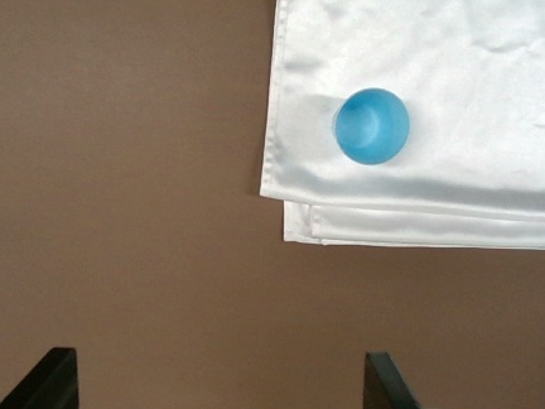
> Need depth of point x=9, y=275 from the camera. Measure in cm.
58.5
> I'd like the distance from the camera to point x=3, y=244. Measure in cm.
57.8
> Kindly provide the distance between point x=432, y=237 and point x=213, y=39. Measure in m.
0.344
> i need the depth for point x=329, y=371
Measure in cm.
61.8
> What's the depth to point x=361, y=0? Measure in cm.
54.4
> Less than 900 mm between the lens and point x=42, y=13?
Yes.
